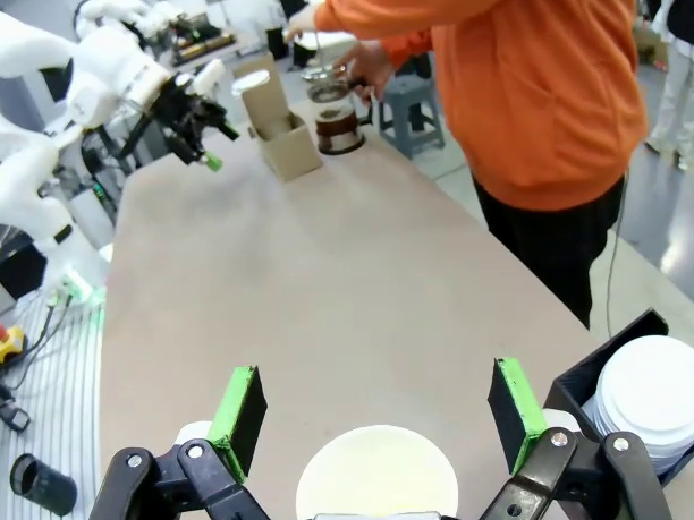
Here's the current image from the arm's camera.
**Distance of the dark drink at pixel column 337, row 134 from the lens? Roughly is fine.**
31 inches

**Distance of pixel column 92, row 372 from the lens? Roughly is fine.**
28 inches

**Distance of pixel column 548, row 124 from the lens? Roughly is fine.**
18 inches

